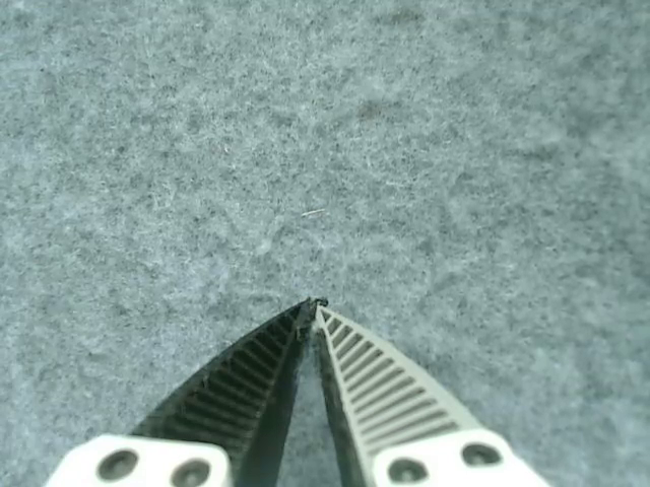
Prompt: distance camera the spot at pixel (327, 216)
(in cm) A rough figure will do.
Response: Approximately 14 cm.

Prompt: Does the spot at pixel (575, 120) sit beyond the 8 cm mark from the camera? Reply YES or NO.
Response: YES.

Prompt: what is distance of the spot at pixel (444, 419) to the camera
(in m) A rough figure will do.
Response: Approximately 0.08 m.

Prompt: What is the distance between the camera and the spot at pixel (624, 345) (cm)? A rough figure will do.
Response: Roughly 12 cm.

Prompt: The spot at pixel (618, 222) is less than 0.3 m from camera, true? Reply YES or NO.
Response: YES.

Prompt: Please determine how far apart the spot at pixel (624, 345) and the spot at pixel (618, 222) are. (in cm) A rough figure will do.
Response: Just about 3 cm.

